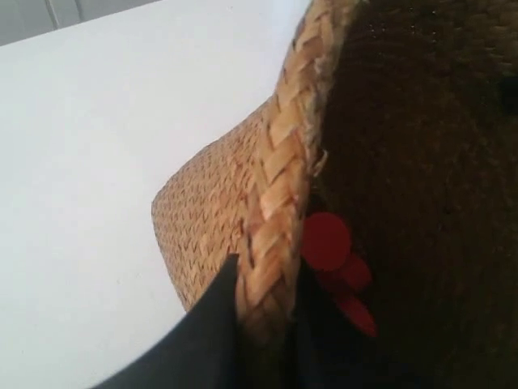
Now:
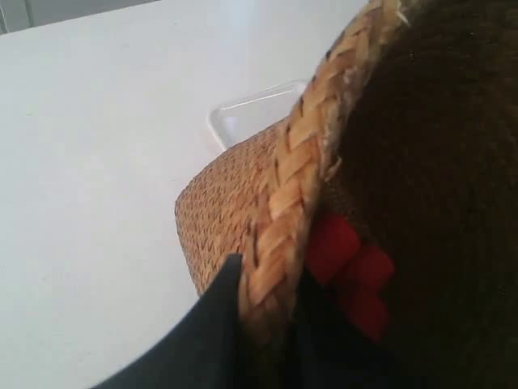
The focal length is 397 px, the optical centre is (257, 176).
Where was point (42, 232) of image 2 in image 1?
[102, 242]
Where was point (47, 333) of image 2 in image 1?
[114, 353]
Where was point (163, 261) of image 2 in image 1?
hidden
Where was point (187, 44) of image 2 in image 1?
[235, 31]
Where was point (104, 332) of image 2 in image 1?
hidden
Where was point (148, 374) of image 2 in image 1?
on the gripper
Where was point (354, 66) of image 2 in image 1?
moved
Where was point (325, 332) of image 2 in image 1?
on the gripper
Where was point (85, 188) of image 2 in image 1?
[142, 191]
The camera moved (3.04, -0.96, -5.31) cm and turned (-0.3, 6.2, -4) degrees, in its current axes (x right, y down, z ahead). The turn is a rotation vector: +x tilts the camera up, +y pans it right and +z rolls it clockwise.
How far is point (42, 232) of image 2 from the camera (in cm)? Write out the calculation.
In image 1: (102, 242)
Lens distortion: small
Without the rotation = (102, 242) rotated by (0.3, -6.2, 4) degrees = (46, 230)
Disparity in x = 46 - 42 = 4 px, too small to triangulate
Estimated depth ~ 42.8 cm
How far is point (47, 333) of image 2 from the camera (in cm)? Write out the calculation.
In image 1: (114, 353)
Lens distortion: small
Without the rotation = (114, 353) rotated by (0.3, -6.2, 4) degrees = (51, 347)
Disparity in y = 347 - 333 = 14 px
Pixels from centre = 347 - 176 = 171 px
Depth = (focal length * move down - pixels from centre * move ahead) / disparity = (397 * (-0.96) - 171 * (-5.31)) / 14 = (-381.12 - (-908.01)) / 14 = 526.89 / 14 = 37.6 cm
